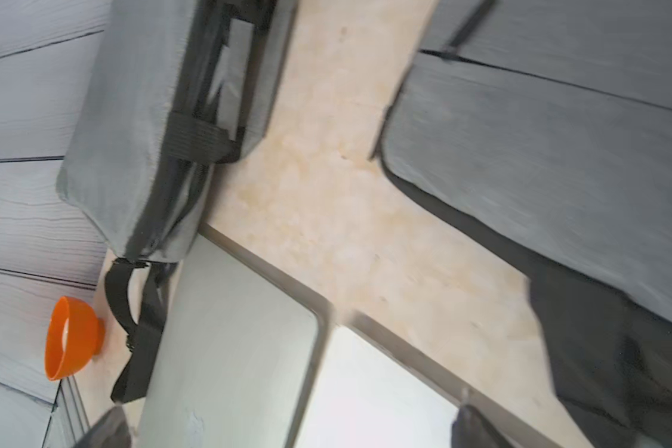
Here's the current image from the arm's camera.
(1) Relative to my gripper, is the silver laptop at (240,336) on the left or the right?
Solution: left
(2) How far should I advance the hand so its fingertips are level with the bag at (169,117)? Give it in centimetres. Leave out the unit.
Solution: 26.5
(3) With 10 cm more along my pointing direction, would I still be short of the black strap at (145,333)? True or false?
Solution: True
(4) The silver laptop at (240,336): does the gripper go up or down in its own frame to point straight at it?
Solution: down
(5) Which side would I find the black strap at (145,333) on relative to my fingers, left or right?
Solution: left
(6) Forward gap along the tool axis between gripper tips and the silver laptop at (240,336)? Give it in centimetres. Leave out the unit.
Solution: 17.9
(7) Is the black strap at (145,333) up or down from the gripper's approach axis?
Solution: down
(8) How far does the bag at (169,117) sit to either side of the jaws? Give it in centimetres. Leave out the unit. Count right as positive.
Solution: -10.8
